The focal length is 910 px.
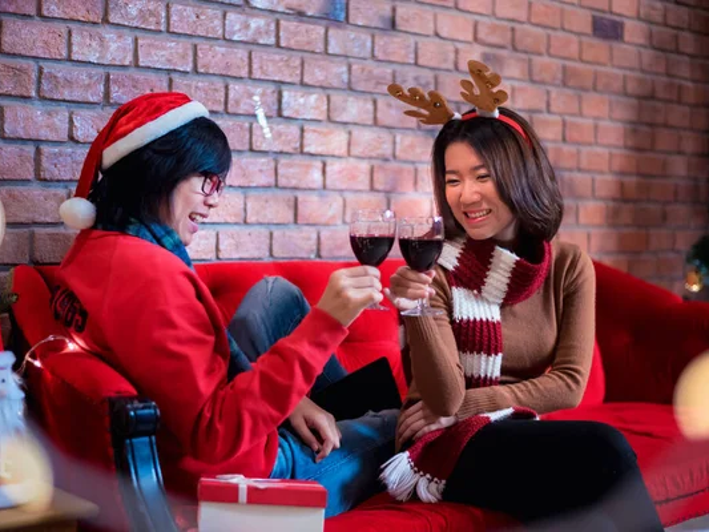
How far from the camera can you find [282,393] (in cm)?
145

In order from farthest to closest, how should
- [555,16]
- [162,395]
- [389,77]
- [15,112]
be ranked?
1. [555,16]
2. [389,77]
3. [15,112]
4. [162,395]

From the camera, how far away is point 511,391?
1973 mm

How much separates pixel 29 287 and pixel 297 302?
58 centimetres

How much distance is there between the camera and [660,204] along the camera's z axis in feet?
12.5

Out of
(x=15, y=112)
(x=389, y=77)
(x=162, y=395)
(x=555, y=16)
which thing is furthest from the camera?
(x=555, y=16)

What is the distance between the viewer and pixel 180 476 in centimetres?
157

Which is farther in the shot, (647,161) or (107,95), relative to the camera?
(647,161)

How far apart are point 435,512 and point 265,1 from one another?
1.47 m

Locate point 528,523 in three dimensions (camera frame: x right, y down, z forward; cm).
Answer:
(35, 51, 181)

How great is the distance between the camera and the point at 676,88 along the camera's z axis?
383 centimetres

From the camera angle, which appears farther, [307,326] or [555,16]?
[555,16]

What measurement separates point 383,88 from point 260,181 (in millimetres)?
529

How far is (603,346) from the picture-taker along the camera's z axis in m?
2.90

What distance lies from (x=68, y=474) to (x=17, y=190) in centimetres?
78

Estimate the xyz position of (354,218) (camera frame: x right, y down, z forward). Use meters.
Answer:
(0.00, -0.08, 1.63)

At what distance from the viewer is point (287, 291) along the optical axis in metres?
2.11

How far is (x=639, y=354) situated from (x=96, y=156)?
186 cm

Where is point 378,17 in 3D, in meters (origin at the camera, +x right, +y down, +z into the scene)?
(0.07, -0.75, 2.77)

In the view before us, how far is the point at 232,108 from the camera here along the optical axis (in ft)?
8.08

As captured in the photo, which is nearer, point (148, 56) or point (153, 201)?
point (153, 201)

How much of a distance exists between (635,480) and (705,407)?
1.14 metres

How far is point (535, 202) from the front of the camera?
6.76 ft
